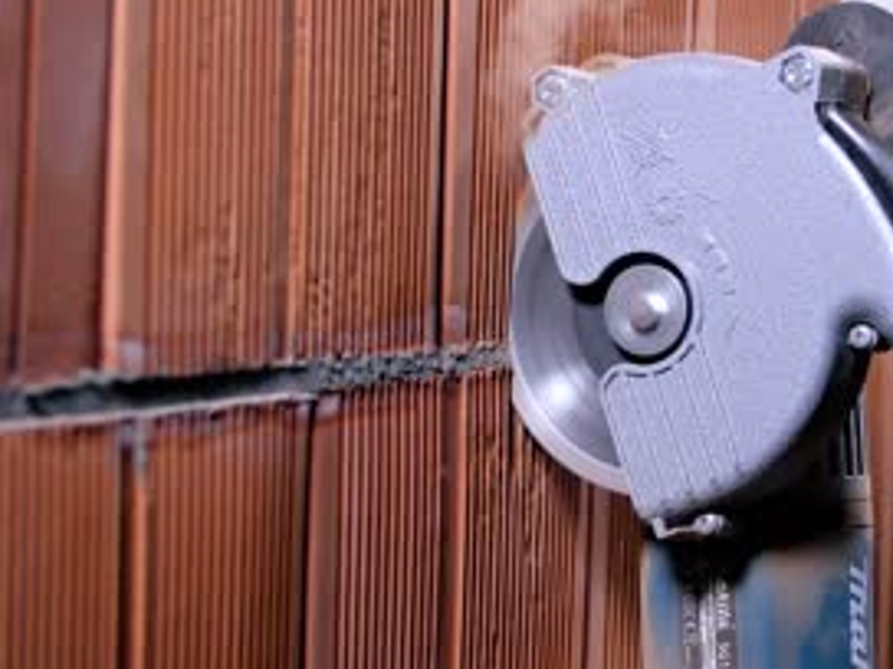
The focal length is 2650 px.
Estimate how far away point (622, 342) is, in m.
1.016
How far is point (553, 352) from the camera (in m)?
1.071
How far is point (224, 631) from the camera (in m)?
0.990
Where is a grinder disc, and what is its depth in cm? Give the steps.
Pixel: (559, 362)
Edge pixels: (526, 208), (589, 480)
Apparent size = √((589 - 526)² + (480 - 208)²) = 279 px
True size ≈ 11.3 cm
Distance = focal length × true size / apparent size = 2650 × 11.3 / 279 = 107.3 cm
